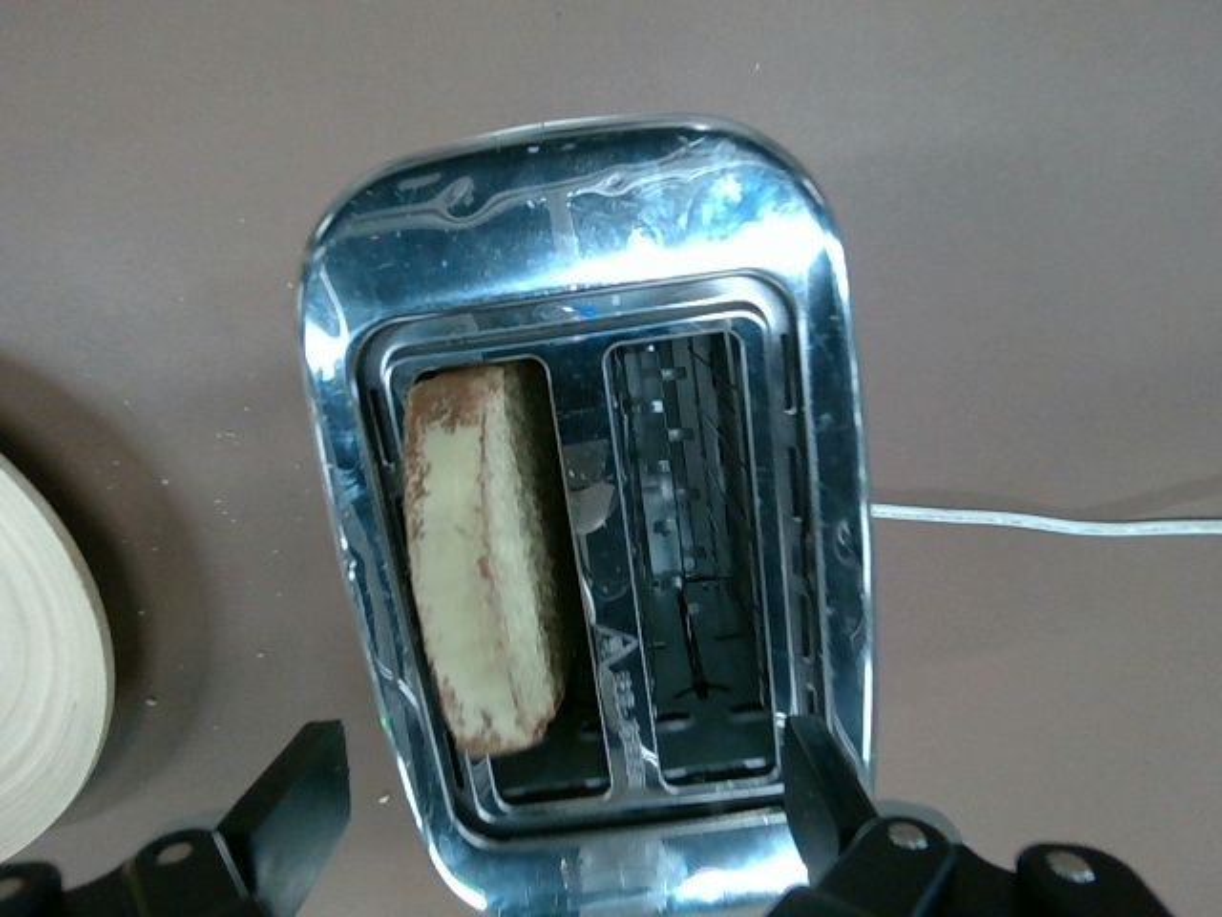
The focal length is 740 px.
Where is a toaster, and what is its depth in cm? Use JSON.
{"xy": [655, 258], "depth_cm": 18.6}
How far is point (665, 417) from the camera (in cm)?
25.7
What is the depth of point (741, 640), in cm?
27.1
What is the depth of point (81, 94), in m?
0.340
